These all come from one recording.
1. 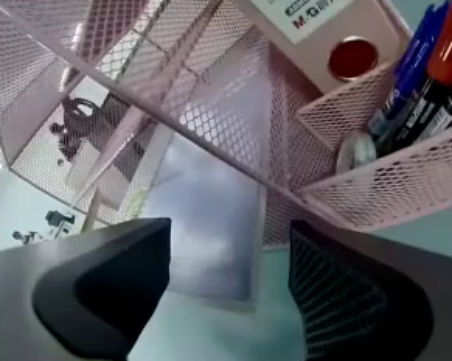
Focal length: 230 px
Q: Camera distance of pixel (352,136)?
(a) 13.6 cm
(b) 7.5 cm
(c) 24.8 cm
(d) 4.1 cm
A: a
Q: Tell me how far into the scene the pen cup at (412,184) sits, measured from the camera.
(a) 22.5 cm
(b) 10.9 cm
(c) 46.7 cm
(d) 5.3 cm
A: b
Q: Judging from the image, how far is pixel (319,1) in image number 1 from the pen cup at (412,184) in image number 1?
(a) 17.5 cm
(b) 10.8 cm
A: b
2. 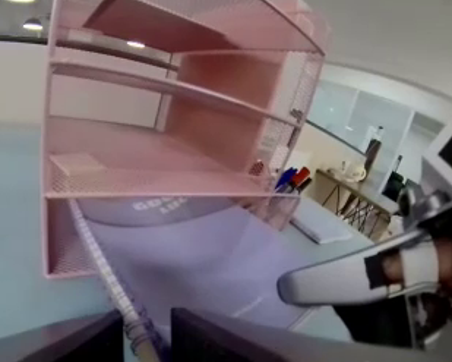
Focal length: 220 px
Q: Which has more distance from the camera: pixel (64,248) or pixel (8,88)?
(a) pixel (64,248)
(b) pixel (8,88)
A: b
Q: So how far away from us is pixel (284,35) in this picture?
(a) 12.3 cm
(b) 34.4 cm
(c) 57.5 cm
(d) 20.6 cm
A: d
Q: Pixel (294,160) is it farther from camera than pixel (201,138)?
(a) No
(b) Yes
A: b
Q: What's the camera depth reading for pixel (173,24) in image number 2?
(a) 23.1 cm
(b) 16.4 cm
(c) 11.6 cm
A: a
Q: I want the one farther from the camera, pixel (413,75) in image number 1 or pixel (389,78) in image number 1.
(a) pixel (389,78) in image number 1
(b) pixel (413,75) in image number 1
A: a
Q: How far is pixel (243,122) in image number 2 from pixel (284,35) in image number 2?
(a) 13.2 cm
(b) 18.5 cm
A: a
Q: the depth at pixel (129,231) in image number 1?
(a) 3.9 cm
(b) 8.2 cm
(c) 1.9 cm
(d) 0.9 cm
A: b
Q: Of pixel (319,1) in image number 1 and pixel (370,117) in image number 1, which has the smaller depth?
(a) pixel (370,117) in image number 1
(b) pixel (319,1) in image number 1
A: b
